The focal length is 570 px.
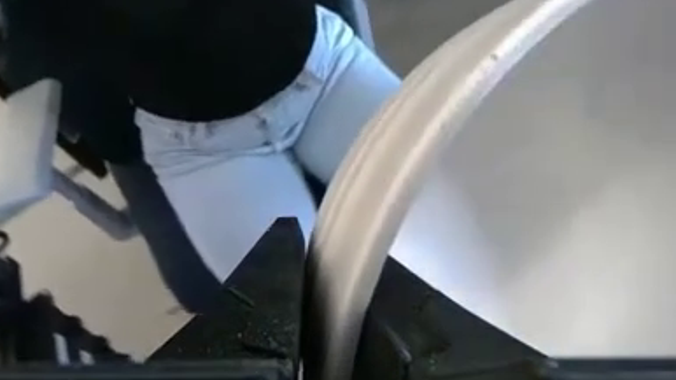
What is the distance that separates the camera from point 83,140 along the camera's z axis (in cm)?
90.4

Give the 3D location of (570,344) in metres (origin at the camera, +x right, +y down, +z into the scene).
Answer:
(0.061, 0.041, 0.162)

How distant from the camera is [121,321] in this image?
136.7 cm

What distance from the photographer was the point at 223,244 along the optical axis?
0.75m

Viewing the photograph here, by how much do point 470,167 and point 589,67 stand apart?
0.113 ft

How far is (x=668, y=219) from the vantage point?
6.31 inches

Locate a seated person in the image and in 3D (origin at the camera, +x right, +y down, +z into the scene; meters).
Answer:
(183, 14), at (-0.173, -0.195, 0.608)

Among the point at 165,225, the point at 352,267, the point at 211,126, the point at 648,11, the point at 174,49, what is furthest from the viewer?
the point at 165,225

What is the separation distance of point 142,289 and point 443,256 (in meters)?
1.39

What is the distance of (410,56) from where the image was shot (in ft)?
5.30

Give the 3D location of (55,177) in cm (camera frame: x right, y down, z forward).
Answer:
(-41.7, -1.7, 79.5)

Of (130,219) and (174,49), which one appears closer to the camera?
(174,49)

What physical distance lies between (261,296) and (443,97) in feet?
0.12

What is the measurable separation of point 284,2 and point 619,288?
1.856 feet

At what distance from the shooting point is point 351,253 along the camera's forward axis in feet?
0.26

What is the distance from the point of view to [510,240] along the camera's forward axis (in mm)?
152

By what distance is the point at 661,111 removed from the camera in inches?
5.78

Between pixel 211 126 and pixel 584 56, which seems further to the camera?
pixel 211 126
